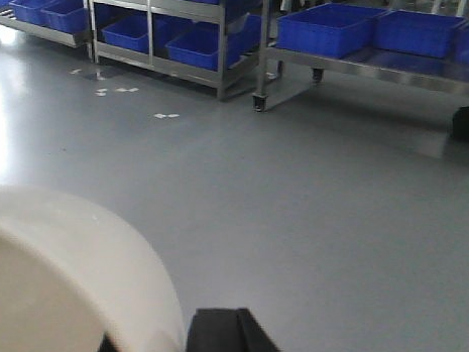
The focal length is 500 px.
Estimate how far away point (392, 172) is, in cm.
225.5
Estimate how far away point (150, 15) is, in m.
3.25
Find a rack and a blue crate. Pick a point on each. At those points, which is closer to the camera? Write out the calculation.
Rack: at (440, 75), depth ≈ 229.8 cm
Blue crate: at (418, 33), depth ≈ 256.8 cm
Comparison: 229.8 < 256.8
Closer: rack
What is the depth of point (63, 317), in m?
0.17
